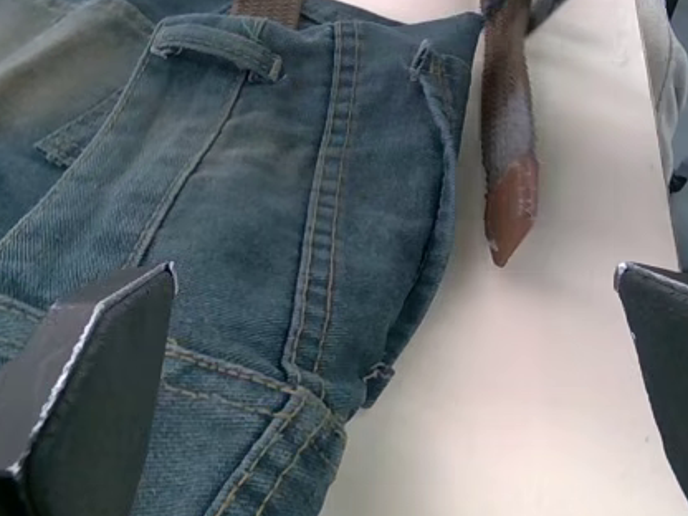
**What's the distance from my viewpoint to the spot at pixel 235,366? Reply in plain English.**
Approximately 0.167 m.

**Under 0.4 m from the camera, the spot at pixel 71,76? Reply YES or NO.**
YES

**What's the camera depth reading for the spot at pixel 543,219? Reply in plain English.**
Estimated at 0.246 m.

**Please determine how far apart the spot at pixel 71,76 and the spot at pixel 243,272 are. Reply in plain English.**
Straight line: 0.143 m.

